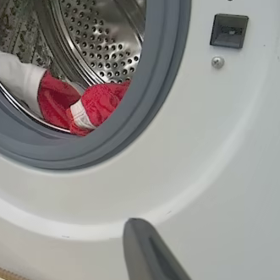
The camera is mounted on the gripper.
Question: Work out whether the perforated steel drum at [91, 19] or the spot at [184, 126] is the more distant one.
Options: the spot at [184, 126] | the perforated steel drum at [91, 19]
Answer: the perforated steel drum at [91, 19]

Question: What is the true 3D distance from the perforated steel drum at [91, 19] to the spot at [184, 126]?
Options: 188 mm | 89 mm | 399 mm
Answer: 399 mm

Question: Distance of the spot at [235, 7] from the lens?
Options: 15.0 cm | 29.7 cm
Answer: 29.7 cm

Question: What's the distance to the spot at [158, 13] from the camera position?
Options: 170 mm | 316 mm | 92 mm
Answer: 316 mm

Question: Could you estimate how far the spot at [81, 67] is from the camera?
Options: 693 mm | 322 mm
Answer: 693 mm

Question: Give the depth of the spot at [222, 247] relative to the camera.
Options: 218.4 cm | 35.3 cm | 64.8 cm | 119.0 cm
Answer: 35.3 cm

